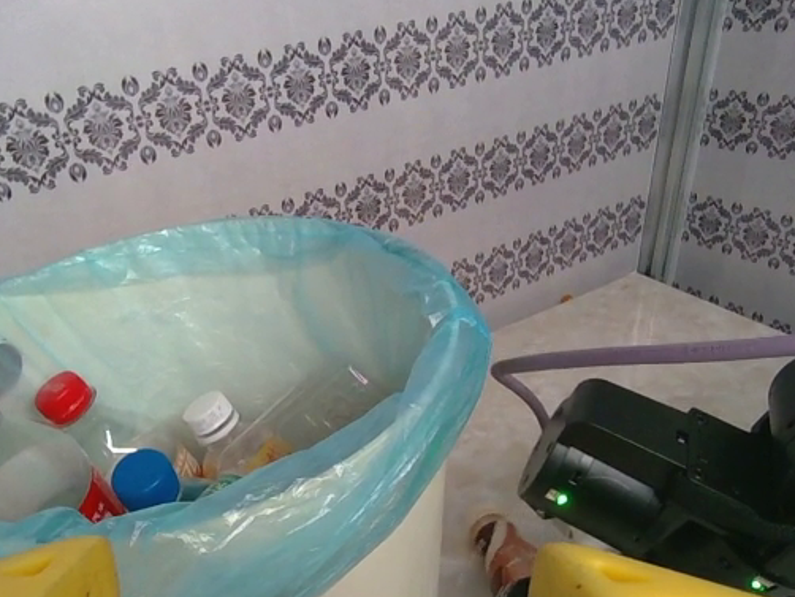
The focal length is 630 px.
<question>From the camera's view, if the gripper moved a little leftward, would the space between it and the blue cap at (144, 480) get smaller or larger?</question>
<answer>smaller</answer>
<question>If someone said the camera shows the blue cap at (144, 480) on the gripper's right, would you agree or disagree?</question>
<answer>disagree</answer>
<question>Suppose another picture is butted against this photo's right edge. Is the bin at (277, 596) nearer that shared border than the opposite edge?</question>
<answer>no</answer>
